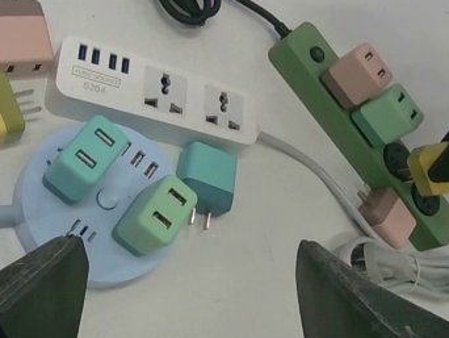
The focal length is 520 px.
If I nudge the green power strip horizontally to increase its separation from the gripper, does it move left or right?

right

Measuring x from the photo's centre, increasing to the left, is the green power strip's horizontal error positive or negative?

negative

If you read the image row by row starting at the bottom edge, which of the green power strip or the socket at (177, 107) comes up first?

the socket

